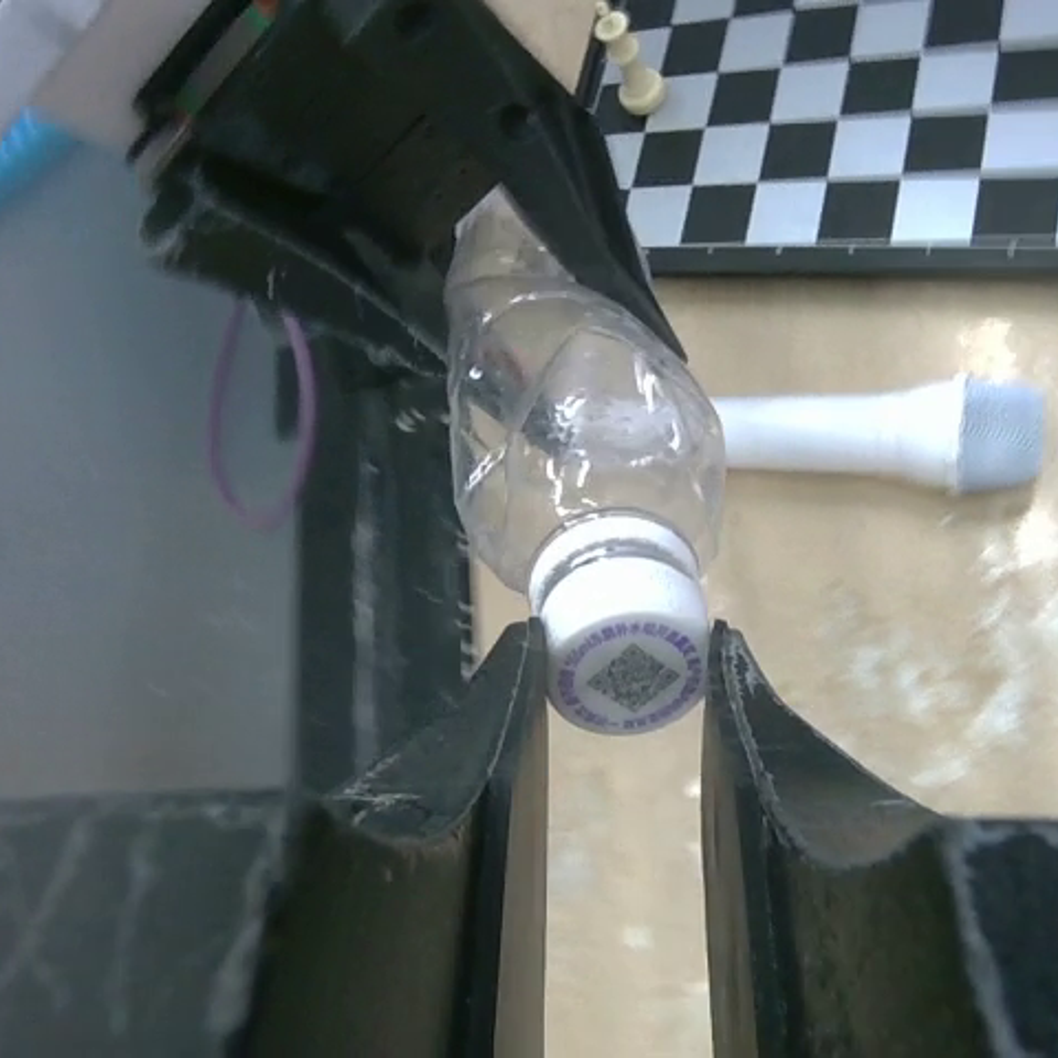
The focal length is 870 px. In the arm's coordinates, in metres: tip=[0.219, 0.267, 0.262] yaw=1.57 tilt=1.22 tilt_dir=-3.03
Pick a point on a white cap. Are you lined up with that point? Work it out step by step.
White cap: at (616, 589)
Spot straight below the gripper: (628, 646)
Gap right in the image ≈ 0.003 m
Gap up in the image ≈ 0.006 m
Image right, in the arm's axes = (cos(yaw), sin(yaw)) = (cos(1.57), sin(1.57)) = (0.001, 1.000)
Image up, in the arm's axes = (-sin(yaw), cos(yaw)) = (-1.000, 0.001)
Move = gap right × image right + gap up × image up = 0.003 × (0.001, 1.000) + 0.006 × (-1.000, 0.001) = (-0.006, 0.003) m
New position = tip + move = (0.219, 0.267) + (-0.006, 0.003) = (0.213, 0.270) m
Length of the move = √((-0.006)² + 0.003²) = 0.007 m
Lined up (within 0.02 m)? 0.007 < 0.02, so yes
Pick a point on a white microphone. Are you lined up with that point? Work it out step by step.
White microphone: at (959, 435)
Spot straight below the gripper: (628, 646)
Gap right in the image ≈ 0.072 m
Gap up in the image ≈ 0.117 m
Image right, in the arm's axes = (cos(yaw), sin(yaw)) = (cos(1.57), sin(1.57)) = (0.001, 1.000)
Image up, in the arm's axes = (-sin(yaw), cos(yaw)) = (-1.000, 0.001)
Move = gap right × image right + gap up × image up = 0.072 × (0.001, 1.000) + 0.117 × (-1.000, 0.001) = (-0.117, 0.072) m
New position = tip + move = (0.219, 0.267) + (-0.117, 0.072) = (0.102, 0.339) m
Length of the move = √((-0.117)² + 0.072²) = 0.137 m
Lined up (within 0.02 m)? 0.137 ≥ 0.02, so no
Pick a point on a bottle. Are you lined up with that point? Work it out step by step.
Bottle: at (587, 435)
Spot straight below the gripper: (628, 646)
Gap right in the image ≈ -0.009 m
Gap up in the image ≈ 0.042 m
Image right, in the arm's axes = (cos(yaw), sin(yaw)) = (cos(1.57), sin(1.57)) = (0.001, 1.000)
Image up, in the arm's axes = (-sin(yaw), cos(yaw)) = (-1.000, 0.001)
Move = gap right × image right + gap up × image up = -0.009 × (0.001, 1.000) + 0.042 × (-1.000, 0.001) = (-0.042, -0.009) m
New position = tip + move = (0.219, 0.267) + (-0.042, -0.009) = (0.177, 0.258) m
Length of the move = √((-0.042)² + (-0.009)²) = 0.043 m
Lined up (within 0.02 m)? 0.043 ≥ 0.02, so no
